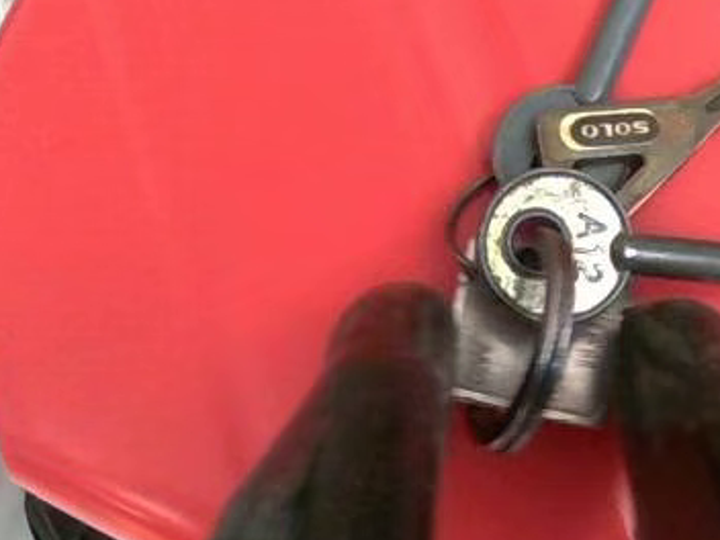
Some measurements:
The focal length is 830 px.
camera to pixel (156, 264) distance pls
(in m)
0.120 m.

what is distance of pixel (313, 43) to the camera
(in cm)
12.4 cm.

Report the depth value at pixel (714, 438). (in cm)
6.6 cm.

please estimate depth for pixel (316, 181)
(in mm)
115 mm.

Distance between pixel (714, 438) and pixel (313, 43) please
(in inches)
3.3 in.

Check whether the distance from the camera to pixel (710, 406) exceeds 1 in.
Yes.

